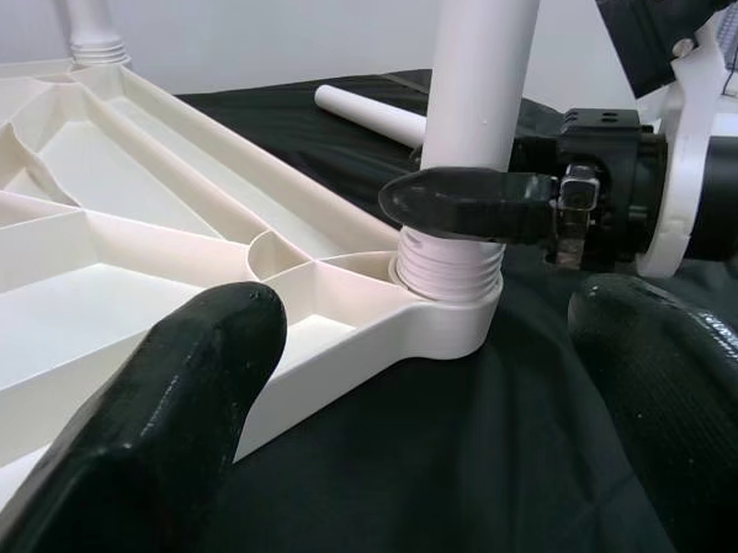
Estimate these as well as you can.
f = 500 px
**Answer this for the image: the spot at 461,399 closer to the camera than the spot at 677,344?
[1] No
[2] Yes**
1

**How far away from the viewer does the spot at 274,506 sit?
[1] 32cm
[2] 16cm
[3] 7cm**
2

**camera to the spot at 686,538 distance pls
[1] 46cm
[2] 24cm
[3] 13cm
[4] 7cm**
4

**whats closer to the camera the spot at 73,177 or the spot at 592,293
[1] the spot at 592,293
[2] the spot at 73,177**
1

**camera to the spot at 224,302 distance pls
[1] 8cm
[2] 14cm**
1

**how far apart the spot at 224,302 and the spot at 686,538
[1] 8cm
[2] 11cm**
1

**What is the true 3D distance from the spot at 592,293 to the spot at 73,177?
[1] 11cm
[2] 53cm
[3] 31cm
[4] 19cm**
3

